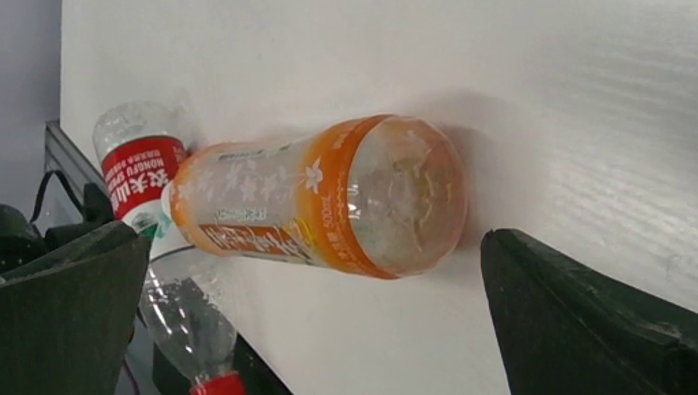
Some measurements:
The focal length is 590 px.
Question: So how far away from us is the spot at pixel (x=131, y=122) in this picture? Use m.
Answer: ~0.420 m

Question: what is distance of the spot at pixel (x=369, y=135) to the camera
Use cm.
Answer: ~22.1 cm

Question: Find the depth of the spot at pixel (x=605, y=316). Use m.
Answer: ~0.089 m

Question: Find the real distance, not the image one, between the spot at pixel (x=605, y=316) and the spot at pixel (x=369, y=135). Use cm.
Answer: ~14.1 cm

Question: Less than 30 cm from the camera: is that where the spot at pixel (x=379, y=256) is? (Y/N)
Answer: Y

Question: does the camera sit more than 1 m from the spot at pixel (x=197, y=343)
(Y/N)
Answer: N

